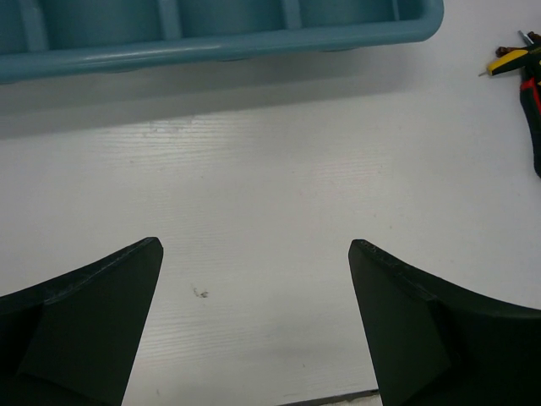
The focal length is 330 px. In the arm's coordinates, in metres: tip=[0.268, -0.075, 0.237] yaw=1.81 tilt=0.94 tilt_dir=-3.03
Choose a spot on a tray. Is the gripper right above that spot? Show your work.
Tray: pixel (211, 38)
Going straight down, the gripper lands at: (229, 231)
Gap right in the image ≈ -0.021 m
Gap up in the image ≈ 0.167 m
Image right, in the arm's axes = (cos(yaw), sin(yaw)) = (cos(1.81), sin(1.81)) = (-0.237, 0.972)
Image up, in the arm's axes = (-sin(yaw), cos(yaw)) = (-0.972, -0.237)
Move = gap right * image right + gap up * image up = -0.021 * (-0.237, 0.972) + 0.167 * (-0.972, -0.237) = (-0.157, -0.060) m
Goal = tip + move = (0.268, -0.075) + (-0.157, -0.060) = (0.111, -0.135) m
Length of the move = sqrt((-0.157)^2 + (-0.060)^2) = 0.168 m
Lined up (within 0.02 m)? 0.168 >= 0.02, so no
